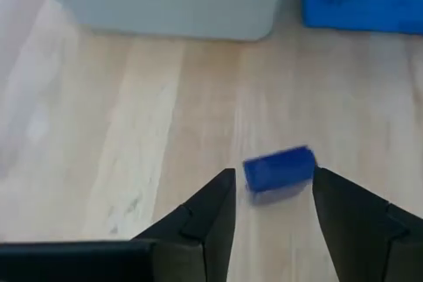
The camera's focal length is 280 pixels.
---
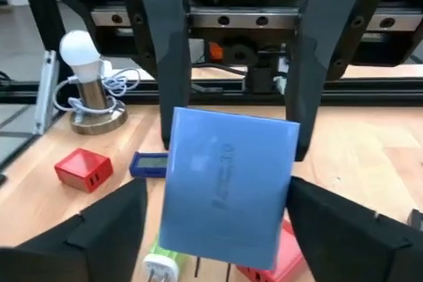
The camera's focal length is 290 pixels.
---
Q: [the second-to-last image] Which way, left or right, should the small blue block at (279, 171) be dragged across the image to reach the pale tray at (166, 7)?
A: left
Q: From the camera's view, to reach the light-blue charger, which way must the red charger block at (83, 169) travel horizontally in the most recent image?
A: right
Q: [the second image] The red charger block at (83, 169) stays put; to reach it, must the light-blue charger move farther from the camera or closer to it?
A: farther
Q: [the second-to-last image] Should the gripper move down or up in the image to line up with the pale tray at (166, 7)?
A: up
